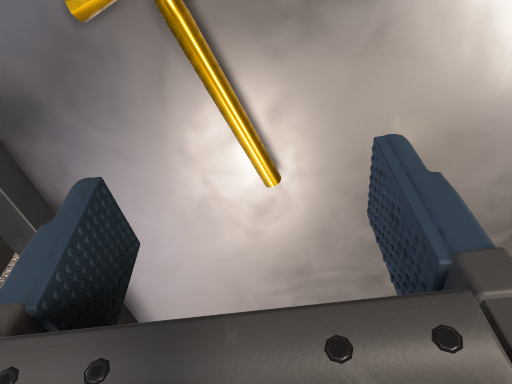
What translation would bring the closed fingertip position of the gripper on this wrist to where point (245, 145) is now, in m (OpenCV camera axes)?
(-0.003, -0.036, 0.126)

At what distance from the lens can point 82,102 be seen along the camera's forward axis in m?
0.247

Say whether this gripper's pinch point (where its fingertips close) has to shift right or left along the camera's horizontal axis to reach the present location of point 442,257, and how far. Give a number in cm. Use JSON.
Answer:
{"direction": "right", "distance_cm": 4.6}

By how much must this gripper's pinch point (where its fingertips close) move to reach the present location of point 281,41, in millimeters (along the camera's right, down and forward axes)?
(21, -99, 92)

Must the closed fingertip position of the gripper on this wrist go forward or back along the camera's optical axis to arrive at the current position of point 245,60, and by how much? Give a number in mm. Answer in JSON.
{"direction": "forward", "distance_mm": 99}

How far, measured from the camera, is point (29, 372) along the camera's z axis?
0.210 ft

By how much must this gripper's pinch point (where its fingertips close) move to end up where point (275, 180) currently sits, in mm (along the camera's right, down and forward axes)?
(21, -11, 150)

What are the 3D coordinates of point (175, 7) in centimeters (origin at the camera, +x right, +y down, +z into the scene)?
(-4.6, -10.4, 19.5)

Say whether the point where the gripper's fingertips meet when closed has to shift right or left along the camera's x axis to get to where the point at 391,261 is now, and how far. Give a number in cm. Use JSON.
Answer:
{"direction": "right", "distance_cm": 4.9}

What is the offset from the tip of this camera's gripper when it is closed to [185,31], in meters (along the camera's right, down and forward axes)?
(-0.036, -0.096, 0.072)

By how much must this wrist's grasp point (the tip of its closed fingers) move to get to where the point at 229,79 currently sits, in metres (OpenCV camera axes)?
(-0.013, -0.079, 0.108)

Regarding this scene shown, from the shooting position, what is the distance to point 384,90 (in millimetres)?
247

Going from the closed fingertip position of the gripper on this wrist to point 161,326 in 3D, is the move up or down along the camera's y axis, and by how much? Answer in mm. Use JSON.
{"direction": "down", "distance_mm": 24}

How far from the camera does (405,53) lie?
230 mm

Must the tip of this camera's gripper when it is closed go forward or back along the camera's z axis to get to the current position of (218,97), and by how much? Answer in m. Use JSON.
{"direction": "forward", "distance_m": 0.100}

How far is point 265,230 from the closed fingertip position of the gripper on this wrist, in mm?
214

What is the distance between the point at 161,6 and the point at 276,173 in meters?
0.142

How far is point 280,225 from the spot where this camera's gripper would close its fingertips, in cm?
21.1
